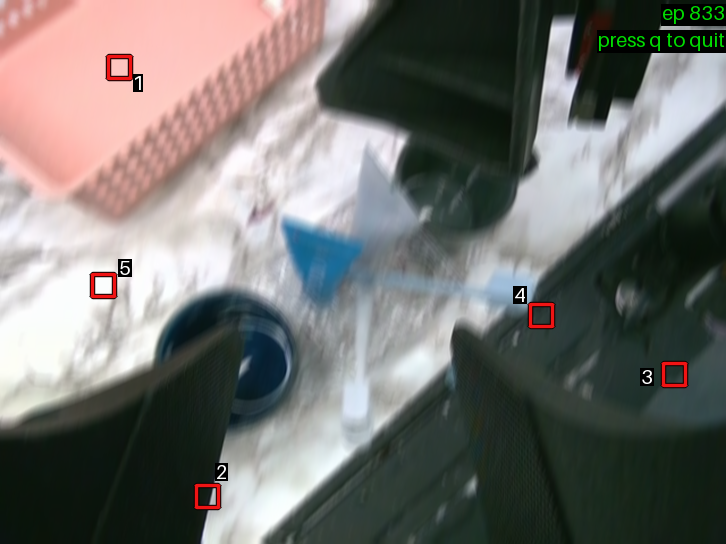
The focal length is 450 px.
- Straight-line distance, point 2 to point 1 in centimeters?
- Around 43.0 cm
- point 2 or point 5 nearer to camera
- Point 2
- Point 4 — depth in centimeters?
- Around 40.2 cm
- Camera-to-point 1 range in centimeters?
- Around 40.9 cm
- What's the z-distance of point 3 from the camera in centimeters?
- Around 39.8 cm
